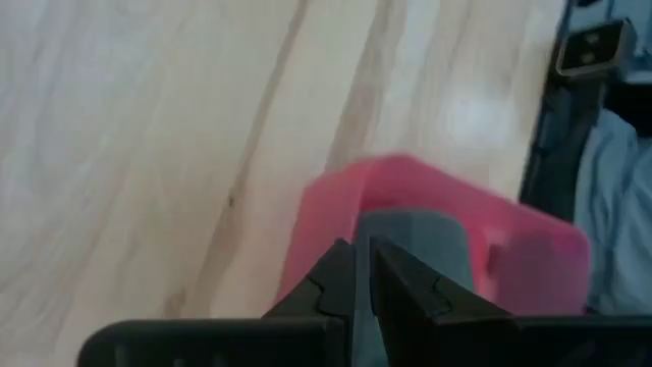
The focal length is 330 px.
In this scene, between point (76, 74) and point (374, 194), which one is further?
point (374, 194)

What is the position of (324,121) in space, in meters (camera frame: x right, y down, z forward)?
(-0.002, -0.037, 0.191)

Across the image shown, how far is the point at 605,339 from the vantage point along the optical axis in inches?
1.34

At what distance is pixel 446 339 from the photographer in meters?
0.051

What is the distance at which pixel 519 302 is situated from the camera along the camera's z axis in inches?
9.26

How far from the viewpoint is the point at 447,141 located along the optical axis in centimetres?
23.9

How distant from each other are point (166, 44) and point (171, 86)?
0.019 metres

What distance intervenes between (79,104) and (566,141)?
34.7 cm

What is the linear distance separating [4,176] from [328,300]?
14.1 cm

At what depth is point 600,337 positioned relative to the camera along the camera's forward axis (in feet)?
0.112

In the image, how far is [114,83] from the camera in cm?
14.1

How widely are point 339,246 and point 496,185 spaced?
21.9cm

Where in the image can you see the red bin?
(408, 181)

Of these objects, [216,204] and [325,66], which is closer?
[216,204]

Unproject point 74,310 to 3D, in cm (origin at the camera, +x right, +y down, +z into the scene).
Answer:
(-10.7, 5.2, 13.7)

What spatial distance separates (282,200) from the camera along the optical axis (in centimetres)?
18.0

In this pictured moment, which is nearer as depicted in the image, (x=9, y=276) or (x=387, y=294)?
(x=387, y=294)

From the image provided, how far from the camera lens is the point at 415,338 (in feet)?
0.211
